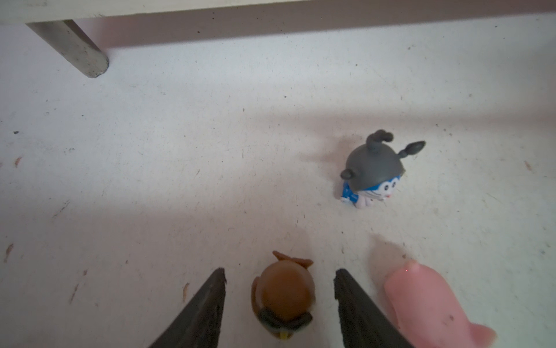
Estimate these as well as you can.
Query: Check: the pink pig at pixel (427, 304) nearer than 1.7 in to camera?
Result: No
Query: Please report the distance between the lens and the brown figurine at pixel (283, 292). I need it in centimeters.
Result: 8.2 cm
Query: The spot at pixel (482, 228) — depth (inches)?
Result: 5.0 in
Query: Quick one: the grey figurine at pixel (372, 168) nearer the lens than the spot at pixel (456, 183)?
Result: Yes
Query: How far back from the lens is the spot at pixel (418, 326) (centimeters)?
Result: 9.2 cm
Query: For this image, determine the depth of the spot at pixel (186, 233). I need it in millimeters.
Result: 128 mm
